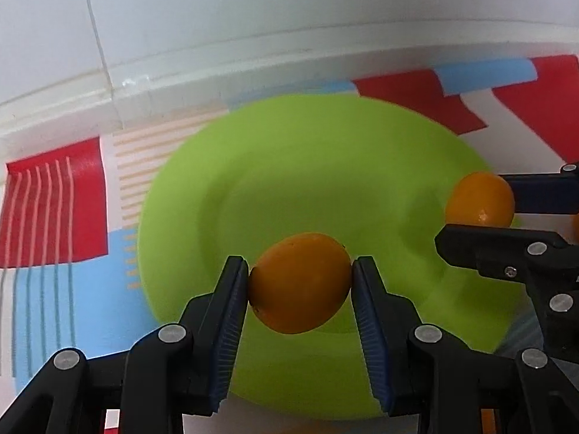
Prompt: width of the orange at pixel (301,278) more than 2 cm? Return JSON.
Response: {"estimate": true}

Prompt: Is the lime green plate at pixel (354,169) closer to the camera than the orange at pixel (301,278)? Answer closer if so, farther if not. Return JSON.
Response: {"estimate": "farther"}

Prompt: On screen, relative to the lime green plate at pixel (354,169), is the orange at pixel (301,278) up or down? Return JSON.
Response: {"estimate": "down"}

